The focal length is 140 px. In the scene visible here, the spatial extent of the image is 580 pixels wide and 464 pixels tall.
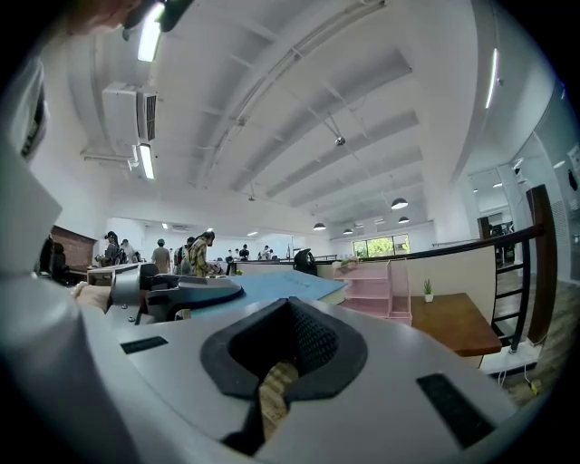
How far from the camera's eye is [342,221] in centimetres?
649.2

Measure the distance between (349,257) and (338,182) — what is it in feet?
14.293

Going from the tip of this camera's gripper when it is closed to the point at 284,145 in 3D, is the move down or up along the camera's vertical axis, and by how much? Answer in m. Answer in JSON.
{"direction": "up", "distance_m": 2.020}

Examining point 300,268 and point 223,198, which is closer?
point 300,268

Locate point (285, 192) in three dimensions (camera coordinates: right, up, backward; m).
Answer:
(-0.179, 1.420, -5.117)

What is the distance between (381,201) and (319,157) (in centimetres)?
368.3

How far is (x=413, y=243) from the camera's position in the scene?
14.418 feet

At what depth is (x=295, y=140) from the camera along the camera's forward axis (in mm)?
2666

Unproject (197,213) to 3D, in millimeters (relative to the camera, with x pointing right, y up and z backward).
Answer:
(-3138, 552, -4112)

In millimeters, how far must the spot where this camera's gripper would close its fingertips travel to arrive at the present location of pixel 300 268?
1339

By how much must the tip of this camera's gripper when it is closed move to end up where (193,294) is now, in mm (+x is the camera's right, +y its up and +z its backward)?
(-99, -18, -18)

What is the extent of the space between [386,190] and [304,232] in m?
3.782

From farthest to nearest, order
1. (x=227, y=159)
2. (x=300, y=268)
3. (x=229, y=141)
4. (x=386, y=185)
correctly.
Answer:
(x=386, y=185) → (x=227, y=159) → (x=229, y=141) → (x=300, y=268)

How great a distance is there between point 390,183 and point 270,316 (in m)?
5.821

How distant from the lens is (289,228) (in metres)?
5.717

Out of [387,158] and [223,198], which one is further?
[223,198]

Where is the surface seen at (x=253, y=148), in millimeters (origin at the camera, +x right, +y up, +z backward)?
(-876, 1964, -2954)

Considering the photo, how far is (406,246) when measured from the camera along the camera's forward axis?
4.572 metres

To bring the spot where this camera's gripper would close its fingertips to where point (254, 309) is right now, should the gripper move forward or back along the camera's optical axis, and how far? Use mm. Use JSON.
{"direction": "back", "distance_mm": 22}

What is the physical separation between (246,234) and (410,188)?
6605 millimetres

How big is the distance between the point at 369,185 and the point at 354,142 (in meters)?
2.057

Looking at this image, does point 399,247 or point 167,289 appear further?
point 399,247

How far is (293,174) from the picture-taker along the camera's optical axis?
14.169ft

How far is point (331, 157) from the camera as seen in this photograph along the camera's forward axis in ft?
11.345

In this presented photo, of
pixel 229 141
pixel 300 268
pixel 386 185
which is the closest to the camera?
pixel 300 268

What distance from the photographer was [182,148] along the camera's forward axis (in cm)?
237.2

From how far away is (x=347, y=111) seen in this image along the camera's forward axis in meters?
2.057
